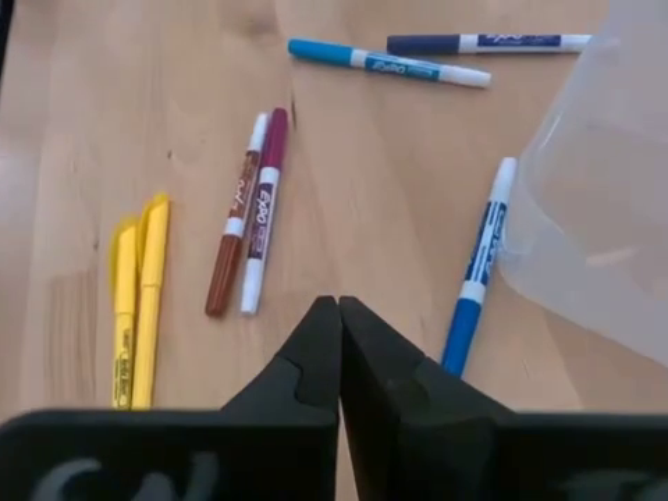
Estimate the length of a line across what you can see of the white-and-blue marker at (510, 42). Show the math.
Actual size ~ 13.1 cm
Edges: (387, 45), (587, 41)
Apparent size = sqrt((587 - 387)**2 + (45 - 41)**2) = 200 px
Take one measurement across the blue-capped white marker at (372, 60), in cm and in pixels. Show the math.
Actual size ~ 14.2 cm
Edges: (288, 46), (489, 80)
Apparent size = sqrt((489 - 288)**2 + (80 - 46)**2) = 204 px
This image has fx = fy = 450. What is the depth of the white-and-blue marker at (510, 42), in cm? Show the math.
Distance from the camera = focal length * actual size / apparent size = 450 * 13.1 / 200 = 29.5 cm
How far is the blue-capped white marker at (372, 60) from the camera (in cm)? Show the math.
Distance from the camera = focal length * actual size / apparent size = 450 * 14.2 / 204 = 31.3 cm
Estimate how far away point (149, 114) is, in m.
0.335
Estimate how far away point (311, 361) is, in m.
0.070
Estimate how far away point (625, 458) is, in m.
0.033
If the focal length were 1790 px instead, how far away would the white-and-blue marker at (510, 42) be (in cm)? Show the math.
Distance from the camera = focal length * actual size / apparent size = 1790 * 13.1 / 200 = 117.2 cm
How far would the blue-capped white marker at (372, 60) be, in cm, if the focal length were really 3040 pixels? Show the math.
Distance from the camera = focal length * actual size / apparent size = 3040 * 14.2 / 204 = 211.6 cm
